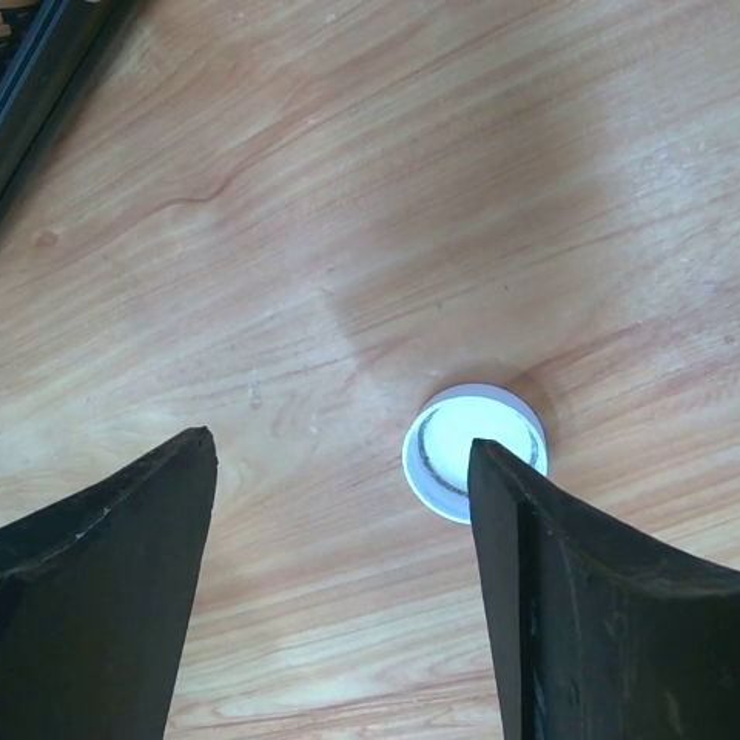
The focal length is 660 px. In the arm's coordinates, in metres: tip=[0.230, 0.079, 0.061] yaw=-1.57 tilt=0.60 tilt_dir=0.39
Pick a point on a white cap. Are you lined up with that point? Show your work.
White cap: pixel (474, 412)
Going straight down, the gripper lands at: (388, 374)
Gap right in the image ≈ 0.026 m
Gap up in the image ≈ -0.009 m
Image right, in the arm's axes = (cos(yaw), sin(yaw)) = (cos(-1.57), sin(-1.57)) = (0.001, -1.000)
Image up, in the arm's axes = (-sin(yaw), cos(yaw)) = (1.000, 0.001)
Move = gap right × image right + gap up × image up = 0.026 × (0.001, -1.000) + (-0.009) × (1.000, 0.001) = (-0.009, -0.026) m
New position = tip + move = (0.230, 0.079) + (-0.009, -0.026) = (0.221, 0.053) m
Distance to move = √((-0.009)² + (-0.026)²) = 0.028 m
Lined up (within 0.02 m)? 0.028 ≥ 0.02, so no
